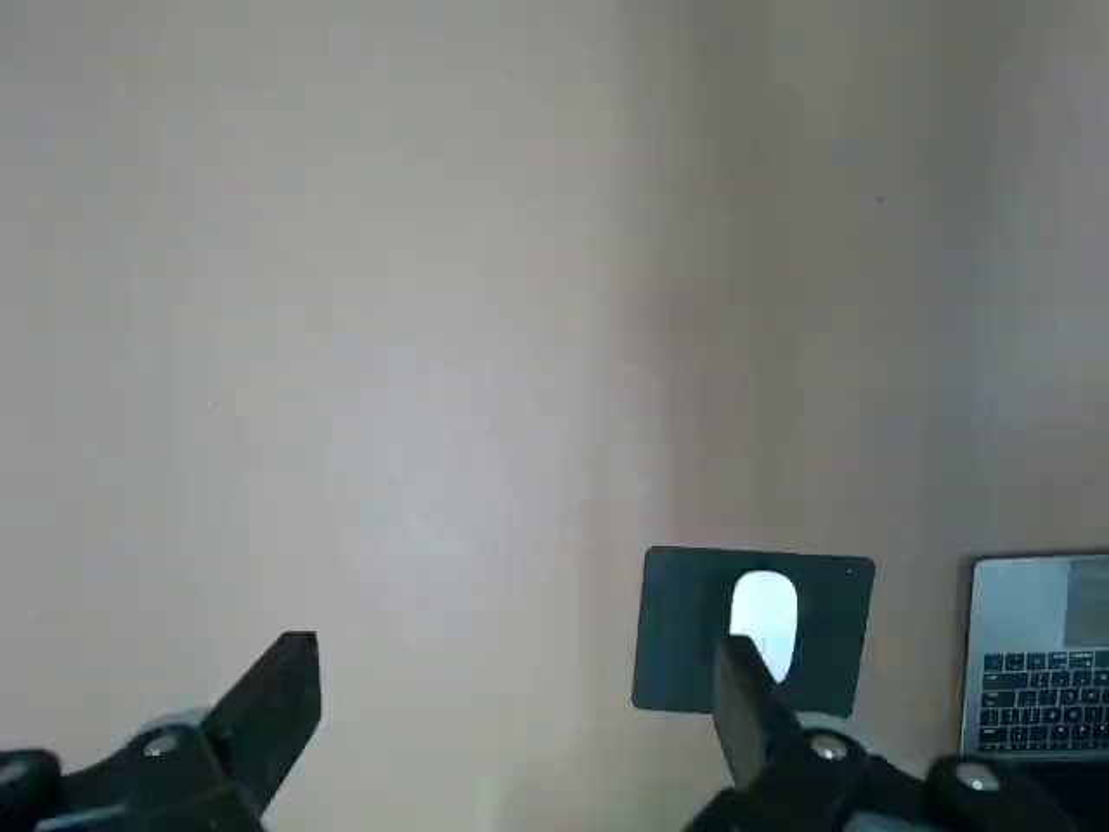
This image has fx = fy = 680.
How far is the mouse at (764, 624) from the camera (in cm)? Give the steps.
Actual span ≈ 5.8 cm
Edges: (731, 621), (796, 627)
Span in the image = √((796 − 731)² + (627 − 621)²) = 65 px
Distance from the camera = focal length × actual span / span in the image = 680 × 5.8 / 65 = 60.7 cm
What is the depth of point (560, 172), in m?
0.542
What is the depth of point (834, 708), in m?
0.623
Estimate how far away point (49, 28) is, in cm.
52.8
